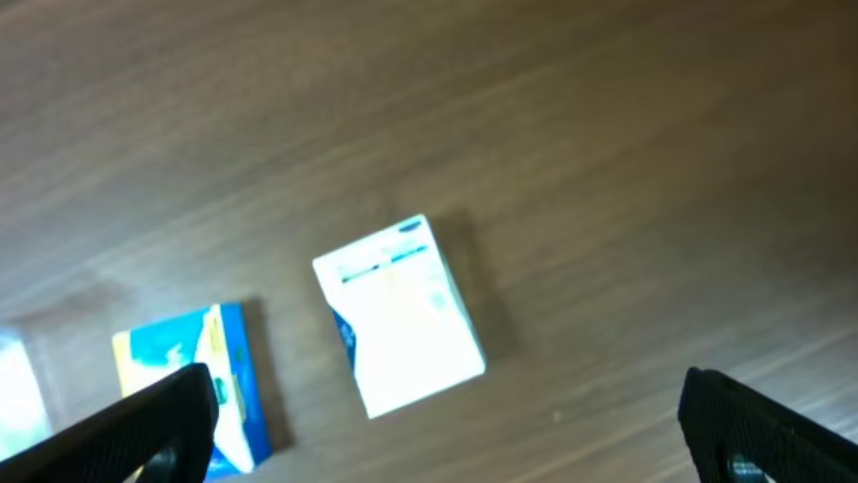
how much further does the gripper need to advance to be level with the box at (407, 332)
about 0.178m

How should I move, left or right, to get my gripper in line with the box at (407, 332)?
left

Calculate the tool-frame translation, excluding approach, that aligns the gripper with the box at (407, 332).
0.035m to the left; 0.128m down

